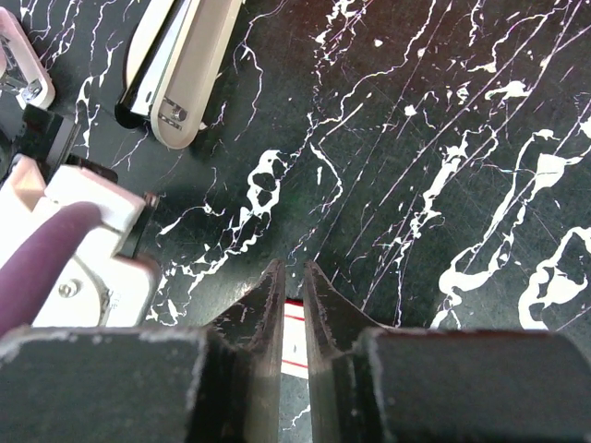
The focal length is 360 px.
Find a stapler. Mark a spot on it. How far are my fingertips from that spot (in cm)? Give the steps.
Where the fingertips would meet: at (294, 272), depth ≈ 14.9 cm
Stapler: at (181, 36), depth ≈ 22.2 cm
Forward = object depth - fingertip depth = 22.2 - 14.9 = 7.3 cm
Right of the fingertips ≈ -7.1 cm
Down from the fingertips ≈ -13.6 cm
Total distance = √(forward² + right² + down²) = √(7.3² + (-7.1)² + (-13.6)²) = 17.0 cm
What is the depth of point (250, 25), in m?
0.25
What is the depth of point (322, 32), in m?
0.23
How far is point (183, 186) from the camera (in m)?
0.25
